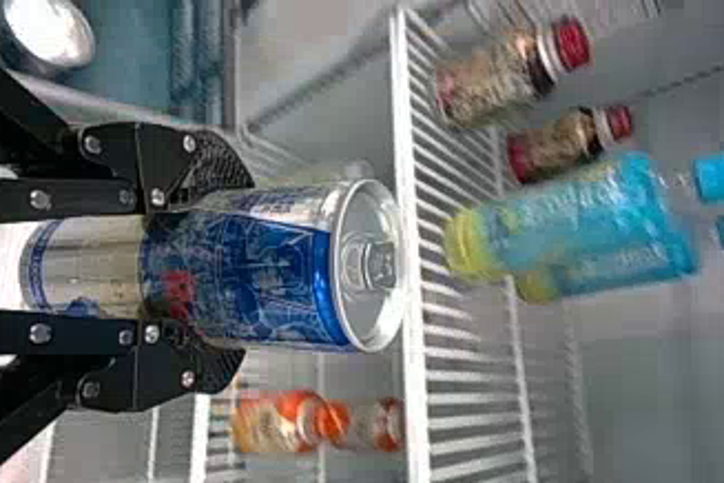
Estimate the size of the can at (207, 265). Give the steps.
Real size ≈ 15.0 cm
Edge pixels: (23, 265), (401, 265)
Apparent size = 401 - 23 = 378 px
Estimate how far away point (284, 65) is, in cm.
50.7
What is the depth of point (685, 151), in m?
0.573
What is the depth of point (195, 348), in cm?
16.9
